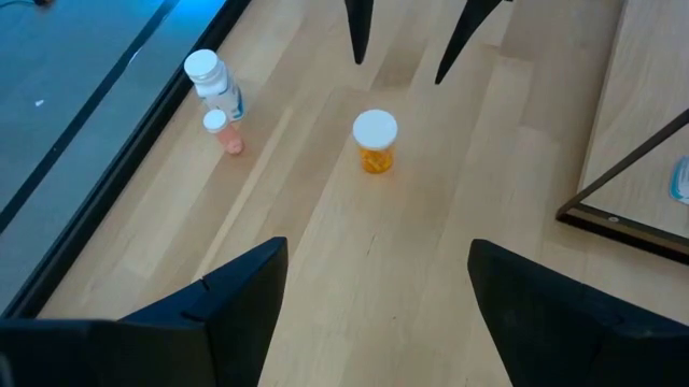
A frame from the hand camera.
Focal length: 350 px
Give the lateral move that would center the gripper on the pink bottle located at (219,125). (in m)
0.152 left
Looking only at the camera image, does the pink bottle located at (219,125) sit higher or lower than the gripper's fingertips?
higher
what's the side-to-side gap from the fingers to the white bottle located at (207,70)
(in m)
0.167 left
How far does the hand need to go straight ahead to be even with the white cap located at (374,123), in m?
0.264
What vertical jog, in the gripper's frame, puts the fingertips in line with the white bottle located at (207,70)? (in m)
0.056 up
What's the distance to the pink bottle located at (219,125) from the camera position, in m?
0.381
